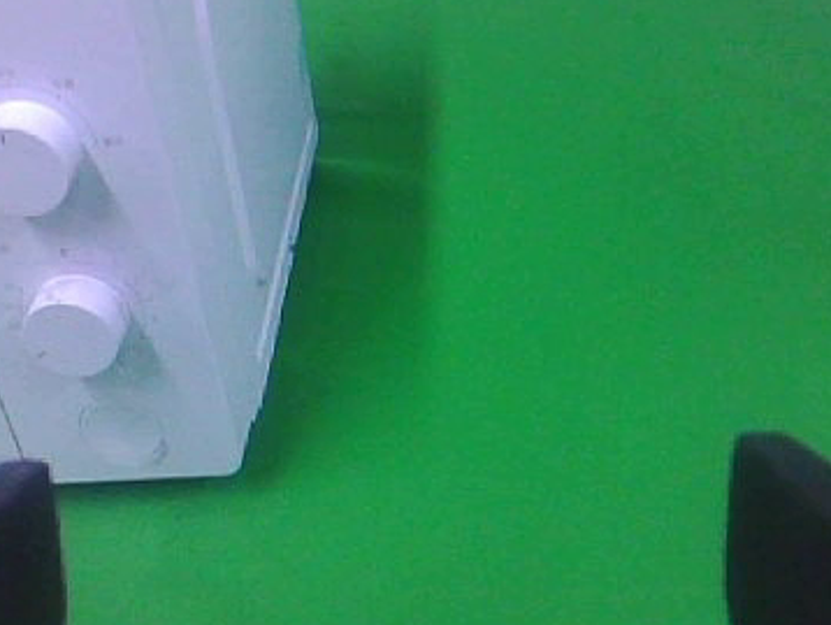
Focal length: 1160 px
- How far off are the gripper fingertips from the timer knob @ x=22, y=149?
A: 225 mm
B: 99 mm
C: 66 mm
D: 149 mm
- A
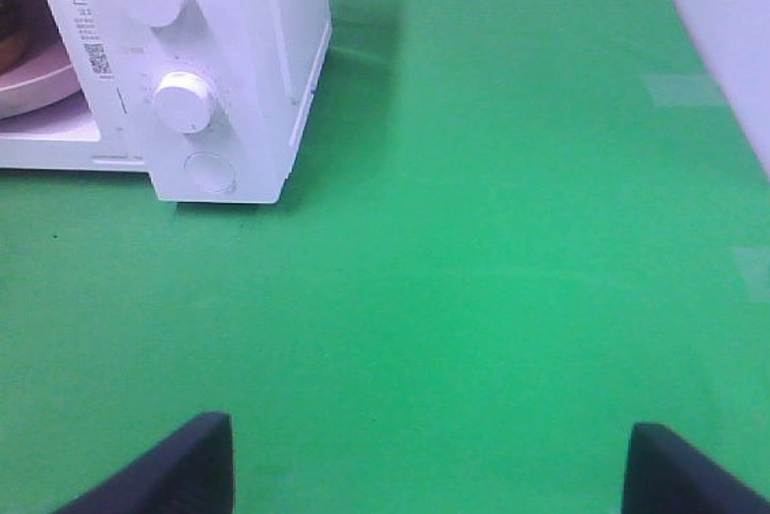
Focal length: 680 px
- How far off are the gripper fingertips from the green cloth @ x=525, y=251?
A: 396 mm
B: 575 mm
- A
